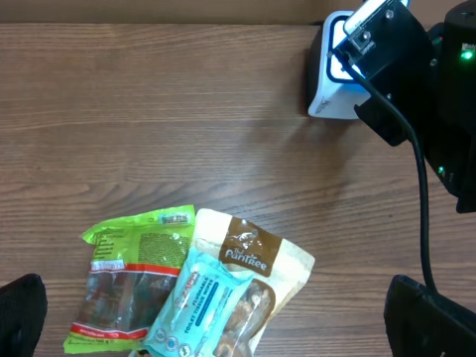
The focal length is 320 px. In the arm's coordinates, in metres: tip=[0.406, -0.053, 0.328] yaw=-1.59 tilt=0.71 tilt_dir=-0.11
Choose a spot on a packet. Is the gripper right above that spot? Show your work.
Packet: pixel (192, 317)
Spot straight below the gripper: (190, 269)
Offset right in the image ~ 0.003 m
Offset up in the image ~ -0.049 m
Image right, in the arm's axes = (cos(yaw), sin(yaw)) = (cos(-1.59), sin(-1.59)) = (-0.019, -1.000)
Image up, in the arm's axes = (-sin(yaw), cos(yaw)) = (1.000, -0.019)
Move = offset right * image right + offset up * image up = 0.003 * (-0.019, -1.000) + (-0.049) * (1.000, -0.019) = (-0.049, -0.002) m
Target = tip + move = (0.406, -0.053) + (-0.049, -0.002) = (0.357, -0.055) m
Distance to move = sqrt((-0.049)**2 + (-0.002)**2) = 0.049 m
Lined up (within 0.02 m)? 0.049 >= 0.02, so no
